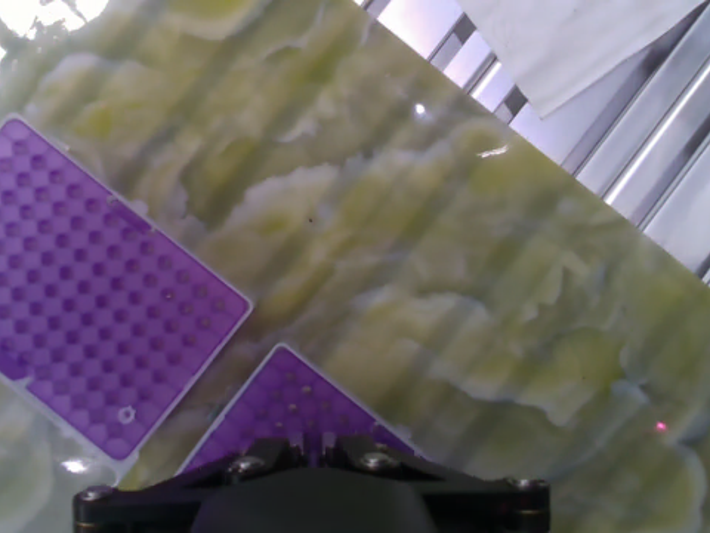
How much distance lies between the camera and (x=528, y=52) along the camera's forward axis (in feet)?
1.041

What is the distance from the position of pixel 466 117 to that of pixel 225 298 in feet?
0.465

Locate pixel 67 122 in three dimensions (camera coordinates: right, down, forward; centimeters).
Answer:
(-13.1, -6.6, 30.0)

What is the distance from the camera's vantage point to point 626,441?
31.5 centimetres

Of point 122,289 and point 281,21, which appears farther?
point 281,21

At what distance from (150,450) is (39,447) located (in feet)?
0.162

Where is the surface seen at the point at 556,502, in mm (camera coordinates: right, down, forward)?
(92, 108, 312)

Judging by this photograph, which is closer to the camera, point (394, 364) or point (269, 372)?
point (269, 372)

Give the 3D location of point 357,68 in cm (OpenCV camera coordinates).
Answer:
(0.1, -9.2, 31.0)

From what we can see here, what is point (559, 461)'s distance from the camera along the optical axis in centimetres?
31.2

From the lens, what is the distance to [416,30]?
0.314 meters

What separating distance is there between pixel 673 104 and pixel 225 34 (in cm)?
21.2

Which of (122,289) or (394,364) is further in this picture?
(394,364)

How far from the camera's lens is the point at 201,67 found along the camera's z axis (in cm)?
30.5

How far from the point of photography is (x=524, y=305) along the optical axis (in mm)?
313

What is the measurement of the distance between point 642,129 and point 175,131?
0.716ft

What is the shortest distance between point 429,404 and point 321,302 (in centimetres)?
6.8

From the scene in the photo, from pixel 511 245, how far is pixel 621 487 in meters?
0.122

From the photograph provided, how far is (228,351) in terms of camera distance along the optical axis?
0.993 ft

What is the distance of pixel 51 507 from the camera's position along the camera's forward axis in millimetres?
296

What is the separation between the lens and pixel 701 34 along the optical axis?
1.061 ft
